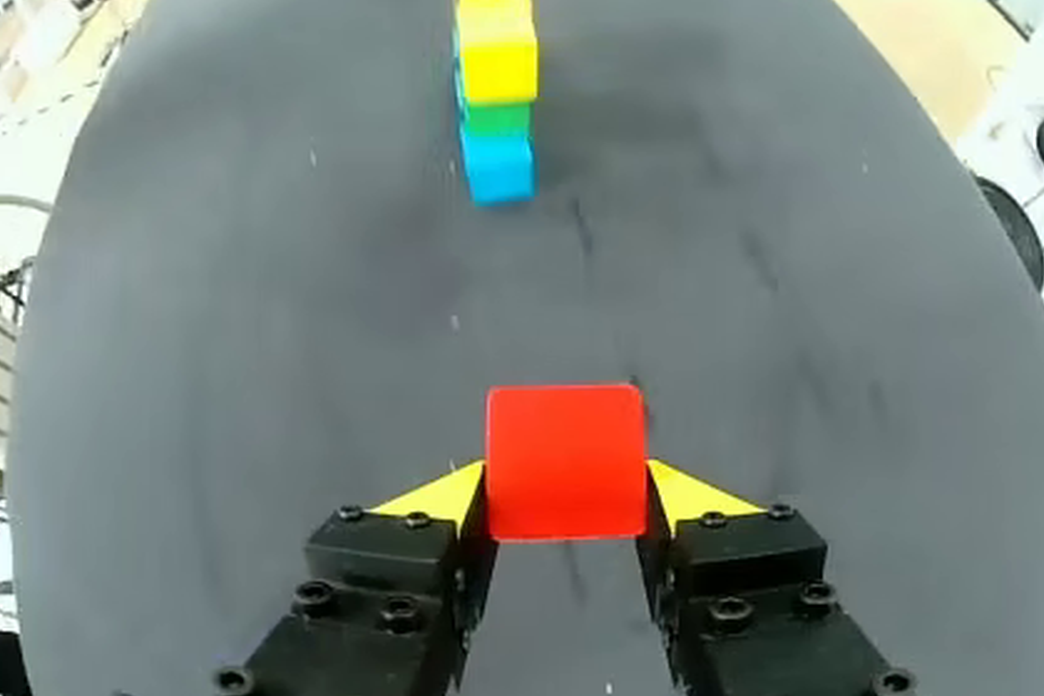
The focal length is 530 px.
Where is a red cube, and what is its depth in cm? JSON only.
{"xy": [565, 446], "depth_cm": 9.2}
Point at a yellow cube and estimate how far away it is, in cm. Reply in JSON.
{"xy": [495, 11], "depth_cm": 19.9}
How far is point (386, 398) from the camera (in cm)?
20.9
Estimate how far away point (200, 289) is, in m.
0.223
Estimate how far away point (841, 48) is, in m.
0.358
